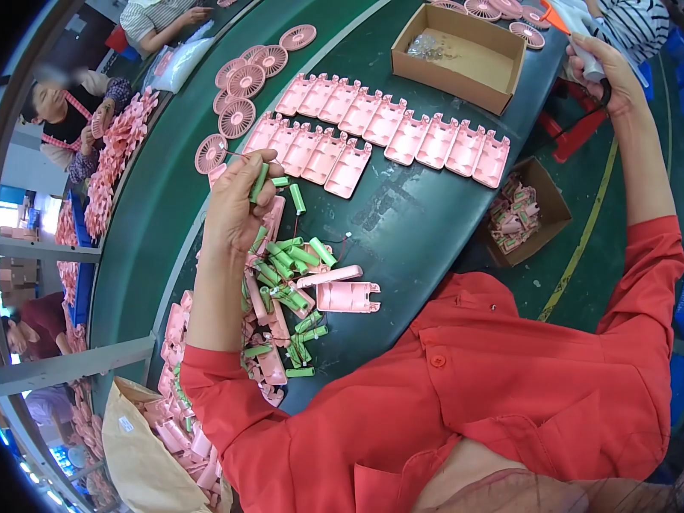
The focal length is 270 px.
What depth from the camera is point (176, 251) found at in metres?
0.500

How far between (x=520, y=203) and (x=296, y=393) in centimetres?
107.4

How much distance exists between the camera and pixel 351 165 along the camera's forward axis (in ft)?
1.294

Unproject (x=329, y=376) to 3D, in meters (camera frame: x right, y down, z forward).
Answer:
(-0.024, 0.195, 0.400)

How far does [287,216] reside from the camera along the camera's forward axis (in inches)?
16.51

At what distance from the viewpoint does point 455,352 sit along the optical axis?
23.9 cm

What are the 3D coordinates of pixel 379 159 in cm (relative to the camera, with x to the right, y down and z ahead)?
(5.7, -15.1, 39.1)

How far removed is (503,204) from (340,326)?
897mm

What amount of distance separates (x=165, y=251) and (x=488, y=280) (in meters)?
0.698

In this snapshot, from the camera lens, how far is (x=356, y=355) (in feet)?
1.290

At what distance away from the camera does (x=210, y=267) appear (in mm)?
262

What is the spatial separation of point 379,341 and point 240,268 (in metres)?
0.229

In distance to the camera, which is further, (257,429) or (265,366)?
(265,366)

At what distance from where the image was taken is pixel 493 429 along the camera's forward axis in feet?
0.466

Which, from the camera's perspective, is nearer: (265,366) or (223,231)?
(223,231)

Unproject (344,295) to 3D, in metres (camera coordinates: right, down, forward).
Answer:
(0.003, 0.058, 0.393)

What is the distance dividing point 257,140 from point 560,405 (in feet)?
1.828

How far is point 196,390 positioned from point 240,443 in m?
0.097

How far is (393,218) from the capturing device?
0.386 metres

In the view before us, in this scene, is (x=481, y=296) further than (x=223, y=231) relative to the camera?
Yes

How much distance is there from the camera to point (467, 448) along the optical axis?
0.155 meters
